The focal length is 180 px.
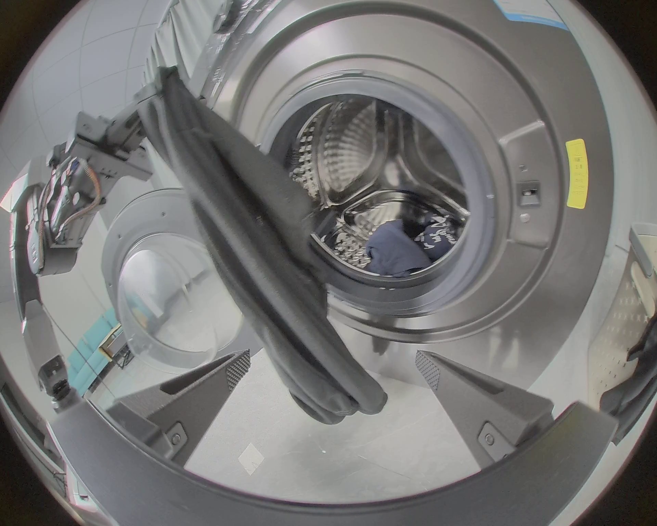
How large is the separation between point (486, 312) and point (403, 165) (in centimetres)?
36.0

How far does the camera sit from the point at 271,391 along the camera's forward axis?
1.814 ft

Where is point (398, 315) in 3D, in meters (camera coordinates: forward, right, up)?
(0.270, 0.112, -0.087)

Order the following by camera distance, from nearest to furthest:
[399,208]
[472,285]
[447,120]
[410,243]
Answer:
[447,120]
[472,285]
[410,243]
[399,208]

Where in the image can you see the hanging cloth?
(274, 275)

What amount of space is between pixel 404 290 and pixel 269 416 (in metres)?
0.605

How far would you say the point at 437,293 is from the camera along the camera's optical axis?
203mm

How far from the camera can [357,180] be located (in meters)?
0.479

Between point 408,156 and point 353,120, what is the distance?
16.4cm

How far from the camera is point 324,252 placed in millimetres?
386

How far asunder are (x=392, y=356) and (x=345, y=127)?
1.863 ft

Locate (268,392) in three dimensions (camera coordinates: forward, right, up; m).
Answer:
(0.552, -0.226, -0.490)

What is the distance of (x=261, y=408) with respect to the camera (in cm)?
49.9

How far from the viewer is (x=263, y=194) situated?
0.449 feet

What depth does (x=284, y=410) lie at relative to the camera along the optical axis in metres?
0.472

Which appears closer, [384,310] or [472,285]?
[472,285]

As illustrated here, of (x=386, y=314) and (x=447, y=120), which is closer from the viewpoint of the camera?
(x=447, y=120)

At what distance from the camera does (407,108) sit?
0.359 feet
